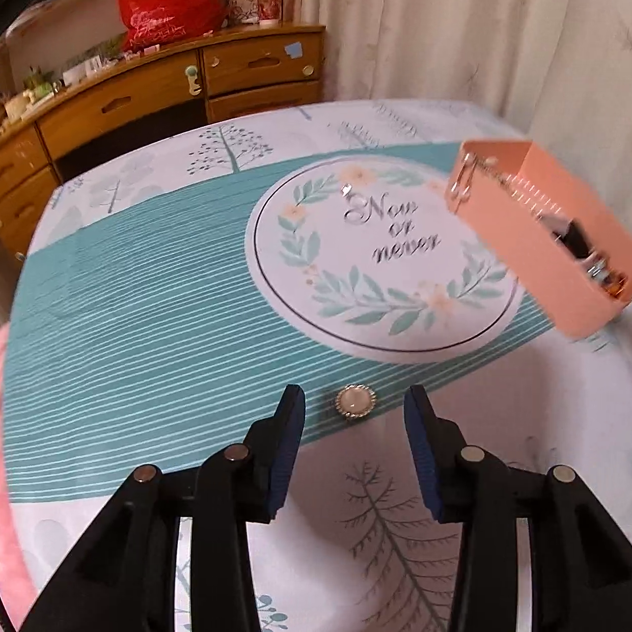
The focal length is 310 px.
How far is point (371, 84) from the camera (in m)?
0.608
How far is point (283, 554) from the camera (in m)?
0.106
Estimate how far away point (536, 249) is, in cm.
17.6
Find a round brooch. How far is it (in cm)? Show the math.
Pixel: (355, 402)
Opposite edges: (343, 416), (367, 386)
Span in the image = sqrt((367 - 343)^2 + (416 - 386)^2) = 38 px
Real span: about 1.9 cm
Distance = focal length * real span / span in the image = 310 * 1.9 / 38 = 15.5 cm
